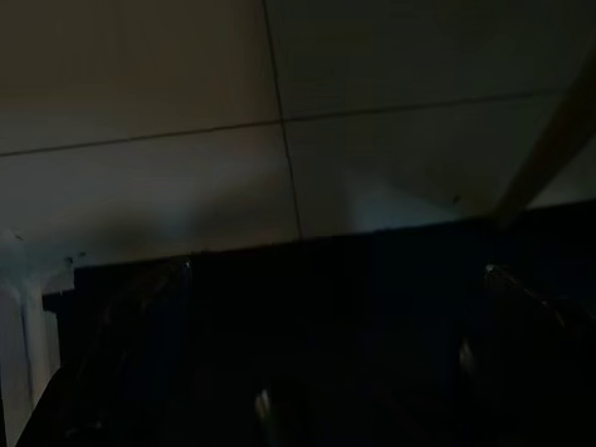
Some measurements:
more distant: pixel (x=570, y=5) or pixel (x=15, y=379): Pixel (x=570, y=5).
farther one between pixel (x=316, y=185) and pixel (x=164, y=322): Pixel (x=316, y=185).
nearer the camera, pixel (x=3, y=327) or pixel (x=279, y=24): Pixel (x=3, y=327).
